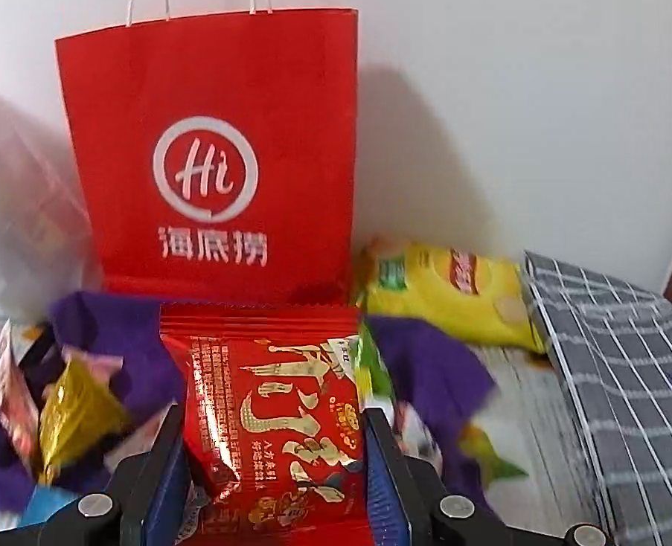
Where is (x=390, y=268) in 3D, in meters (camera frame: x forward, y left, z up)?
(0.418, -0.050, 0.004)

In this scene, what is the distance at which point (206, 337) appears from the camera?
0.110 m

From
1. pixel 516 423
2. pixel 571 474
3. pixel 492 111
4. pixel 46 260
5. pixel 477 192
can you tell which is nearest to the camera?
pixel 571 474

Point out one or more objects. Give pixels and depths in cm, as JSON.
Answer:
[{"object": "red snack packet", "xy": [274, 429], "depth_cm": 9.9}]

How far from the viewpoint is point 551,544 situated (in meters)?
0.070

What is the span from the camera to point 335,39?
269 mm

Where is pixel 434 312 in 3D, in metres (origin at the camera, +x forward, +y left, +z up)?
(0.396, -0.087, -0.033)

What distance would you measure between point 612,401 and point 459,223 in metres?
0.247

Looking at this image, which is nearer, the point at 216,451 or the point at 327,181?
the point at 216,451

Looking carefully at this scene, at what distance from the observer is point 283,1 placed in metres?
0.372

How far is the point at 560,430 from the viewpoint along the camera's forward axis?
327 millimetres

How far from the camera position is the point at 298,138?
1.020ft

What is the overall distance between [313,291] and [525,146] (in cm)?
27.2

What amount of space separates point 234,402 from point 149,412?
0.842 feet

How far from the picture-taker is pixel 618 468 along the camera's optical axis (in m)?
0.255

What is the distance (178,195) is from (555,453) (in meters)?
0.358

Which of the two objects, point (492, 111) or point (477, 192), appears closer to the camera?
point (492, 111)

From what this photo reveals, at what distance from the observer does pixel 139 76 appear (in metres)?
0.288
